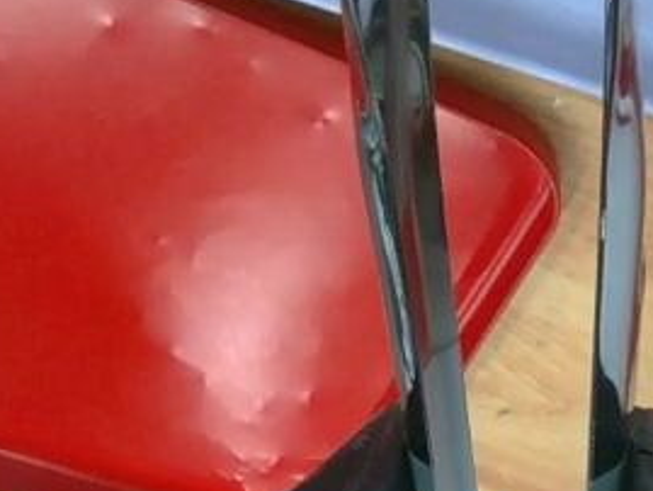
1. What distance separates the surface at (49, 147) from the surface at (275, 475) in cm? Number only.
13
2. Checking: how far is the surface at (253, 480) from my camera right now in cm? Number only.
33
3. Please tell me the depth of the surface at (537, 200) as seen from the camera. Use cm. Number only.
23
